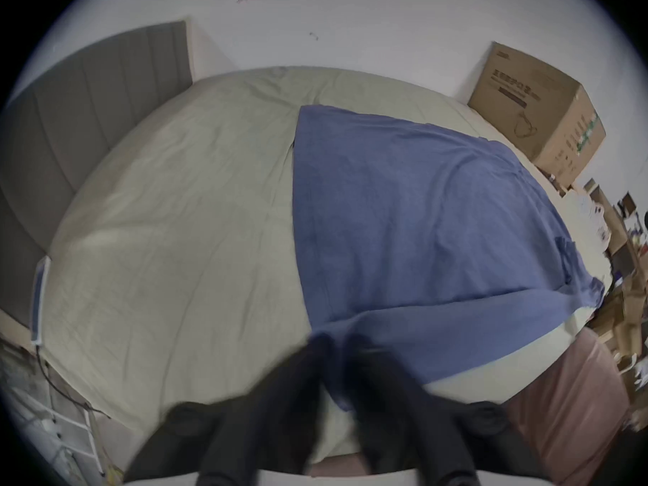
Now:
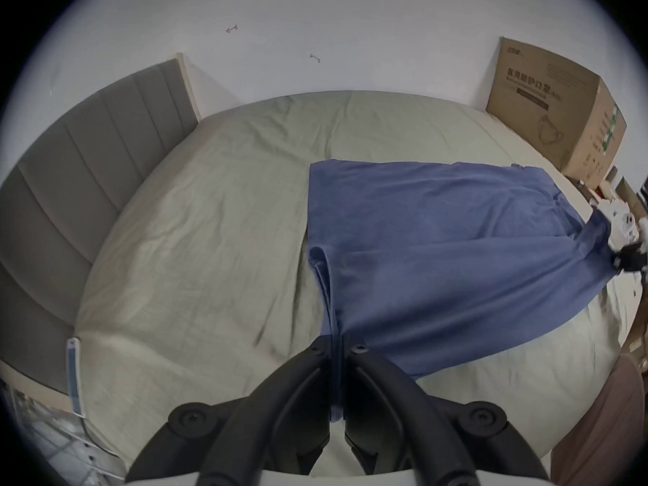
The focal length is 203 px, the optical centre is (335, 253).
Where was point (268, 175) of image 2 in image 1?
[262, 112]
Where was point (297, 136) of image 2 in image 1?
[289, 92]
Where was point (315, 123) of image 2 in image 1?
[306, 85]
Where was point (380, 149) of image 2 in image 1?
[362, 106]
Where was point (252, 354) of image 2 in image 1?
[232, 221]
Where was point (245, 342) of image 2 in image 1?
[226, 212]
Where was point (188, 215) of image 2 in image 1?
[184, 136]
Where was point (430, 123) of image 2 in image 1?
[410, 99]
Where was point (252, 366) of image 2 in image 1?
[230, 231]
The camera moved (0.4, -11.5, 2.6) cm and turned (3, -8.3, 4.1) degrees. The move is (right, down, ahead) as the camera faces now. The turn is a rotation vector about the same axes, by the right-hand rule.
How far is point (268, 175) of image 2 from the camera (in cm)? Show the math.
Match in image 1: (262, 112)
Lens distortion: too large to triangulate
Depth ≈ 32.8 cm
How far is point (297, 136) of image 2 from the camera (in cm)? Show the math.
Match in image 1: (289, 92)
Lens distortion: too large to triangulate
Depth ≈ 41.5 cm
